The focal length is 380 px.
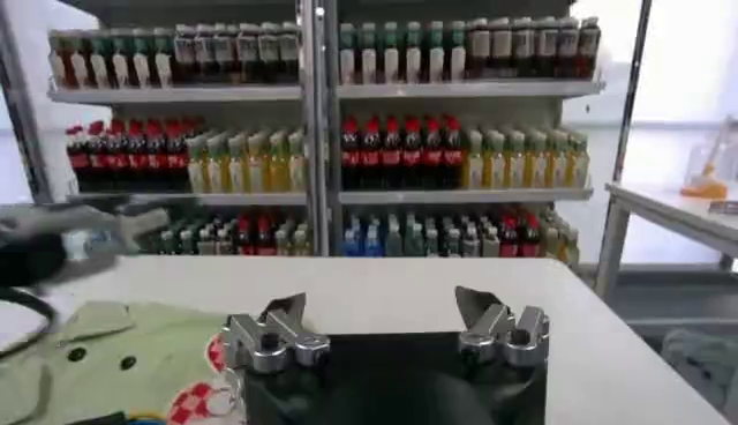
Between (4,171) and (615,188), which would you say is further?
(4,171)

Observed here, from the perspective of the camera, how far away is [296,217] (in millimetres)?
1557

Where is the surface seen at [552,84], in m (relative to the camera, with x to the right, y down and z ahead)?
(0.588, -0.442, 1.244)

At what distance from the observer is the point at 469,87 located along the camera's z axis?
4.075 feet

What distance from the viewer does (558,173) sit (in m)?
1.314

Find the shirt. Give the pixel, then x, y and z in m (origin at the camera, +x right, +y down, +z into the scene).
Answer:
[115,359], at (-0.273, 0.147, 0.399)

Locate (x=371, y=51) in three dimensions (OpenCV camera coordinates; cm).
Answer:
(-0.6, -55.5, 125.6)

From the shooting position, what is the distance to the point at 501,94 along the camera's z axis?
1.254m

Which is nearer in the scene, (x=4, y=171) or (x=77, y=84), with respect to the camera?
(x=77, y=84)

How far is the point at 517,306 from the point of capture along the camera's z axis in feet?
1.630

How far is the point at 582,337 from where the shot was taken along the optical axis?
17.04 inches

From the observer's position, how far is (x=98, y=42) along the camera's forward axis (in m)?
1.271

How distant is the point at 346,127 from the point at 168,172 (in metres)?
0.663

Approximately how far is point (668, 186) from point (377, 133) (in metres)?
0.916

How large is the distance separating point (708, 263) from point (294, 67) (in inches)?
96.46

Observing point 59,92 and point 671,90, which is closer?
point 59,92

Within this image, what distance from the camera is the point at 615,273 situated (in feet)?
3.938

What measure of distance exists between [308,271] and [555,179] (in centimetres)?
105.3
